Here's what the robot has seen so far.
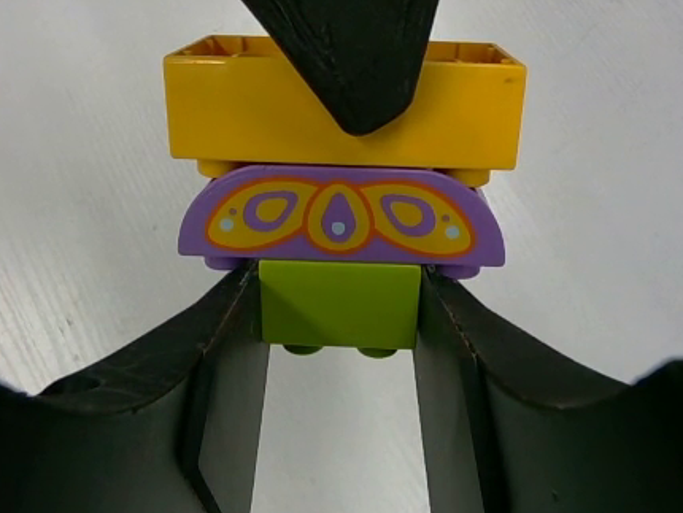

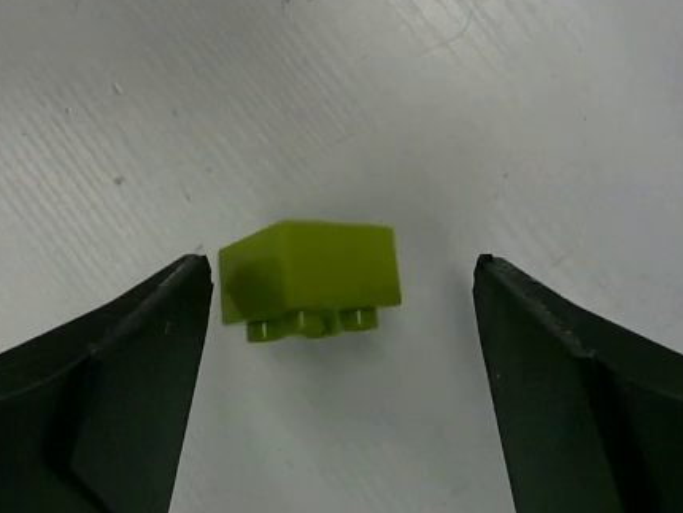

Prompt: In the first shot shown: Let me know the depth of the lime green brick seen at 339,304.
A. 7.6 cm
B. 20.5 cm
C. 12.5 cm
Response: C

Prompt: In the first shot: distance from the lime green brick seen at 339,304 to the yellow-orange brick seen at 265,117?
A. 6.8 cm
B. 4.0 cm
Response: B

